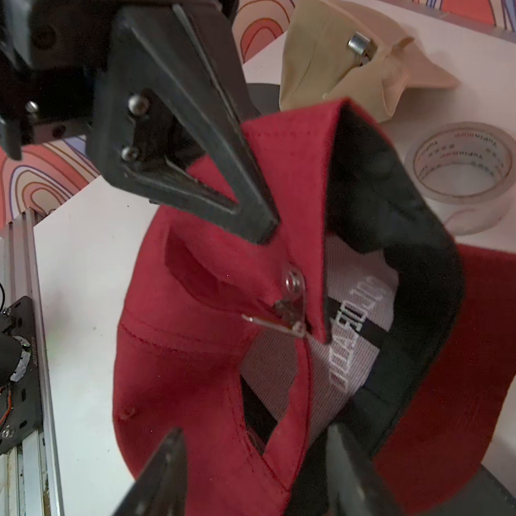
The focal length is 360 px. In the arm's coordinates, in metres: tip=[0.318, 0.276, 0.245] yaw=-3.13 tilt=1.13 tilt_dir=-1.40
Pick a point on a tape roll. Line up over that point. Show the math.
Tape roll: at (463, 168)
Where the gripper would land: (356, 499)
Offset right in the picture ≈ 0.158 m
Offset up in the picture ≈ 0.280 m
Picture right, in the arm's axes = (cos(yaw), sin(yaw)) = (cos(-3.13), sin(-3.13)) = (-1.000, -0.012)
Picture up, in the arm's axes = (-sin(yaw), cos(yaw)) = (0.012, -1.000)
Move = offset right · picture right + offset up · picture up = 0.158 · (-1.000, -0.012) + 0.280 · (0.012, -1.000) = (-0.155, -0.282) m
Target = tip + move = (0.318, 0.276) + (-0.155, -0.282) = (0.163, -0.006) m
Distance to move = √((-0.155)² + (-0.282)²) = 0.322 m
Lined up before the move (within 0.02 m)? 0.322 ≥ 0.02, so no
